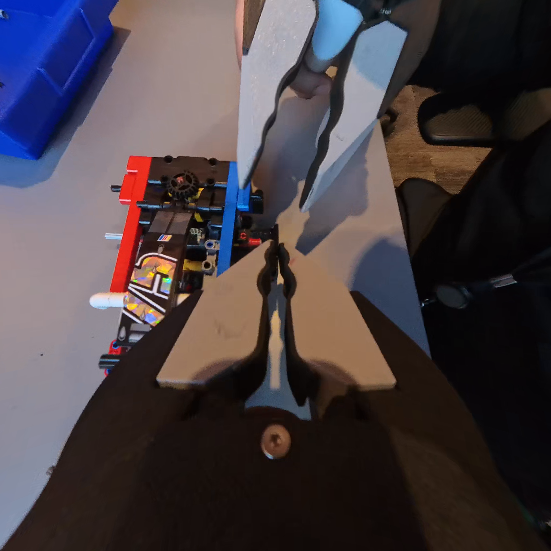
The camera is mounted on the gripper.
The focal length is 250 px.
> Which one is deeper in the image, the spot at pixel (x=90, y=289) or the spot at pixel (x=117, y=76)? Answer in a sentence.
Looking at the spot at pixel (x=117, y=76) and the spot at pixel (x=90, y=289), the one further back is the spot at pixel (x=117, y=76).
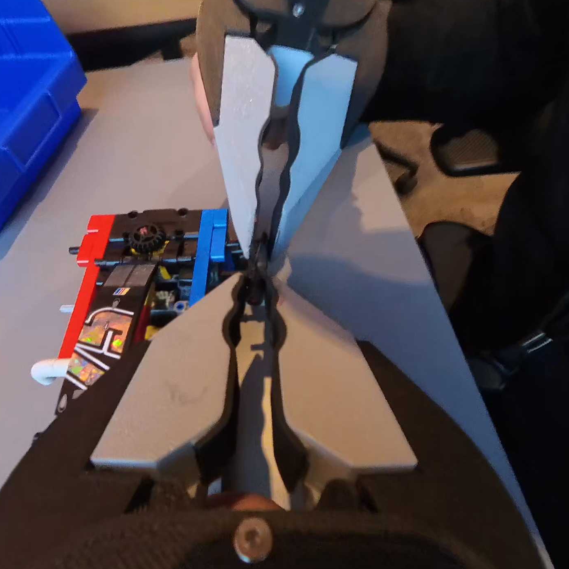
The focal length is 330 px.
> Which one is deeper in the image, the spot at pixel (x=168, y=133) or the spot at pixel (x=543, y=157)? Answer in a sentence.
Looking at the spot at pixel (x=543, y=157) and the spot at pixel (x=168, y=133), the one further back is the spot at pixel (x=168, y=133).
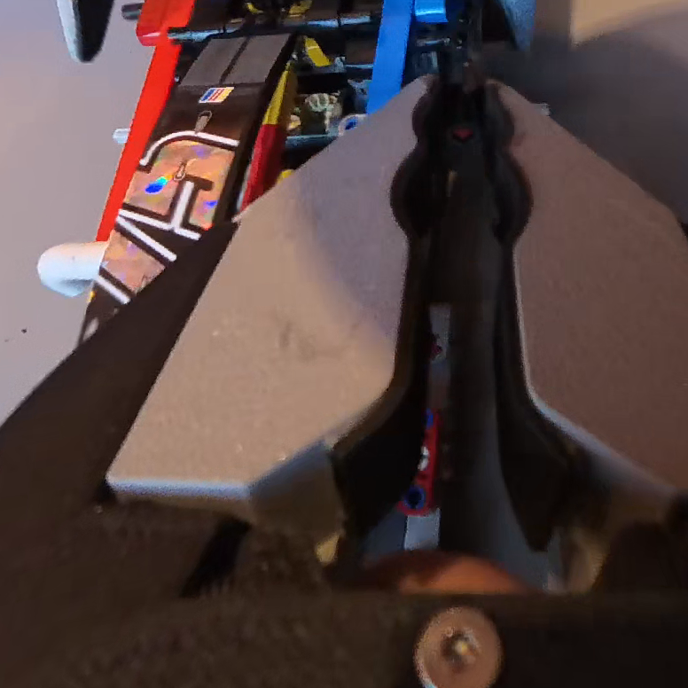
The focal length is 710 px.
> Which one is deeper in the image, the spot at pixel (x=426, y=494) or the spot at pixel (x=197, y=504)? Answer in a sentence.
Looking at the spot at pixel (x=197, y=504) and the spot at pixel (x=426, y=494), the one further back is the spot at pixel (x=426, y=494).
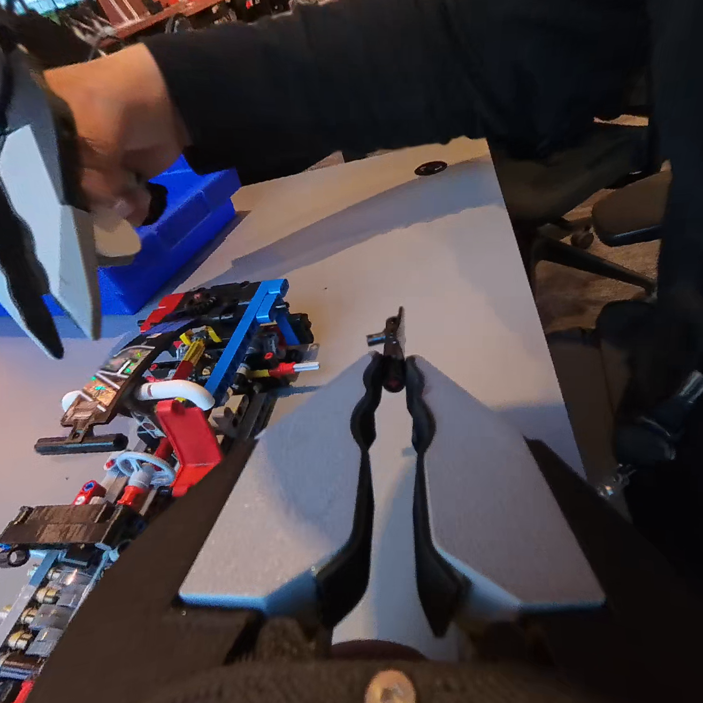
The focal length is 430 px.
> Which one is deeper in the image, the spot at pixel (x=622, y=289) or the spot at pixel (x=463, y=24)? Answer in a sentence.
Looking at the spot at pixel (x=463, y=24) and the spot at pixel (x=622, y=289), the one further back is the spot at pixel (x=622, y=289).
